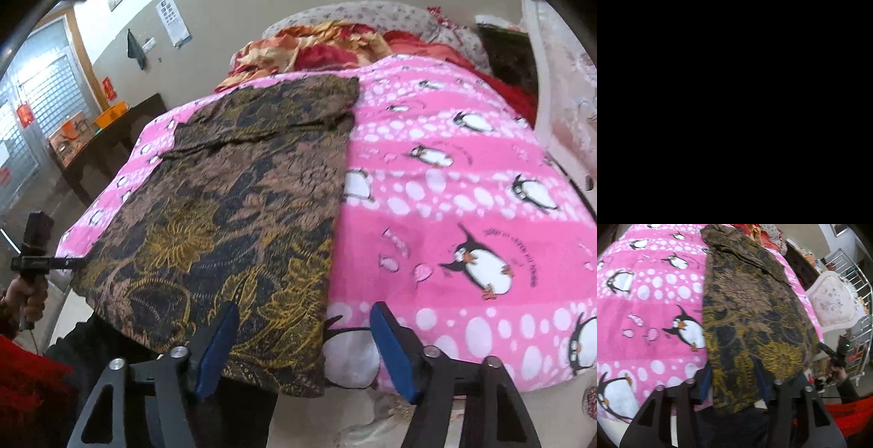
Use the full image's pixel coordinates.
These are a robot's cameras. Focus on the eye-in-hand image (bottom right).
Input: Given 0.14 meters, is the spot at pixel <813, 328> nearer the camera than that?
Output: Nope
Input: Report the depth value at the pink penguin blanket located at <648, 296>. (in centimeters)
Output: About 9.0 centimeters from the camera.
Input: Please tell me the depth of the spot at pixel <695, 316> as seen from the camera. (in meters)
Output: The camera is 0.122 meters from the spot at pixel <695, 316>.
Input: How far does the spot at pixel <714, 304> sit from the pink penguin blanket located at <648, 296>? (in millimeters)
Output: 91 millimeters or so.
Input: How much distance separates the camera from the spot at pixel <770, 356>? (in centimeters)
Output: Roughly 15.4 centimeters from the viewpoint.
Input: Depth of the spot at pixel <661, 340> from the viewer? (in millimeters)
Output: About 89 millimeters from the camera.
